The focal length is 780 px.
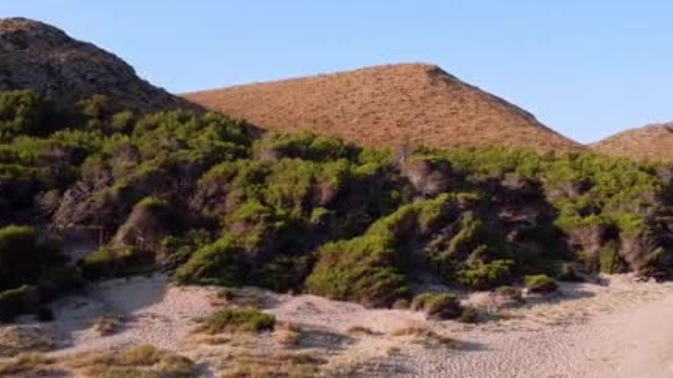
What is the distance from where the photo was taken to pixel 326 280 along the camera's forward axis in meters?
17.6

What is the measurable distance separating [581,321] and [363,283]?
15.5ft

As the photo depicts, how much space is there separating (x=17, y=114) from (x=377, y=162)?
11862 millimetres

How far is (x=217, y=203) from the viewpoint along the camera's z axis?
21.0 m

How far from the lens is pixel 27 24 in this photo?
129 feet

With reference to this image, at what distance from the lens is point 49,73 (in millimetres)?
33246

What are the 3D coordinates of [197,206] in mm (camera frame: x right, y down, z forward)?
(-3705, 455, 20763)

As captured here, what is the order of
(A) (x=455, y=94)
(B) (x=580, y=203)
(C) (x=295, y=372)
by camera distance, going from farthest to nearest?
(A) (x=455, y=94), (B) (x=580, y=203), (C) (x=295, y=372)

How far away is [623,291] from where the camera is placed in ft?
62.2

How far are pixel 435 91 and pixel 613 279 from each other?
32353mm

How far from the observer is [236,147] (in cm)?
2496

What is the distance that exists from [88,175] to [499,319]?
11.7 metres

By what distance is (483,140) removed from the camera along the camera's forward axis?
39.9 meters

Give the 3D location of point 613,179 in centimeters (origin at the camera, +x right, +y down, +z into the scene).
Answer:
(935, -32, 2615)

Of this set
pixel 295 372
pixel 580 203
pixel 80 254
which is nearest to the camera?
pixel 295 372

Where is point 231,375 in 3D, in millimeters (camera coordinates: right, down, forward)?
(-1583, 2816, 11775)

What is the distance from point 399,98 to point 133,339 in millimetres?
36791

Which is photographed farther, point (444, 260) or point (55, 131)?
point (55, 131)

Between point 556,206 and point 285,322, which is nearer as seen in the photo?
point 285,322

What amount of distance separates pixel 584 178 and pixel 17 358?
19.4 m

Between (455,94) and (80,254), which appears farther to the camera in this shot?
(455,94)

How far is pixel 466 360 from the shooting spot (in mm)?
13481

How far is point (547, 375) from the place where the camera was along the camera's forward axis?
12.9 metres
